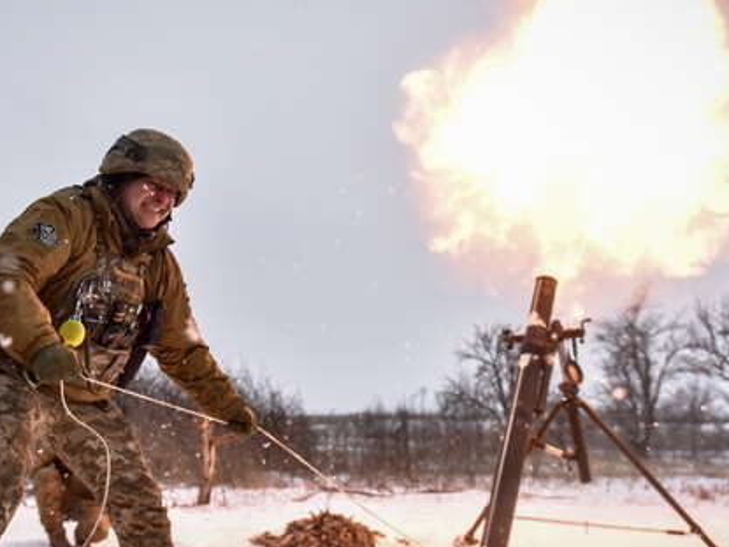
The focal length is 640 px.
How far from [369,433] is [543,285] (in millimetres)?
14779

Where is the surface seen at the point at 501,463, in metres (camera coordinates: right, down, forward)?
(1.11, 1.57, 5.31)

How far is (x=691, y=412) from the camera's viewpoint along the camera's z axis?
44.0 meters

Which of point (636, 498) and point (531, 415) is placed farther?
point (636, 498)

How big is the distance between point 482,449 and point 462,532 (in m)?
14.1

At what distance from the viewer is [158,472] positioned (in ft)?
48.1

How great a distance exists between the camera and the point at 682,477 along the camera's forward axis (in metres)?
20.6

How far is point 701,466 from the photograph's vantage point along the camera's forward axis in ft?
88.0

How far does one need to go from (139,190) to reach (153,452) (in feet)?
43.5

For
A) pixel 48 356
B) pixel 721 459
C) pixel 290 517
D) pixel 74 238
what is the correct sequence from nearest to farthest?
pixel 48 356 < pixel 74 238 < pixel 290 517 < pixel 721 459

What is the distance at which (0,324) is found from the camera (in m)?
2.50

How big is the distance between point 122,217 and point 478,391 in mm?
35142

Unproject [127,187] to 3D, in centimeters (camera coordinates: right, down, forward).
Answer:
(-128, -46, 338)

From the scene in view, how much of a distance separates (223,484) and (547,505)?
23.4 feet

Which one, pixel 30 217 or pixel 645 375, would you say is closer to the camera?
pixel 30 217

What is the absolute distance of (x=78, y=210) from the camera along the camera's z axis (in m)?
3.05

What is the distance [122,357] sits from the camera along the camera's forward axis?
3376mm

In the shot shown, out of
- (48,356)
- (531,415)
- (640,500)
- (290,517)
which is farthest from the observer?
(640,500)

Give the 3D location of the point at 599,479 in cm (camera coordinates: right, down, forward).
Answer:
(684, 607, 1923)

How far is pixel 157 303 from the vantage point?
11.7 feet

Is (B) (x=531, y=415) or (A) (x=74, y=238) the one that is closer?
(A) (x=74, y=238)

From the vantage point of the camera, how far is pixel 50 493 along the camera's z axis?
565 cm

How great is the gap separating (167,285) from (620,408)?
141ft
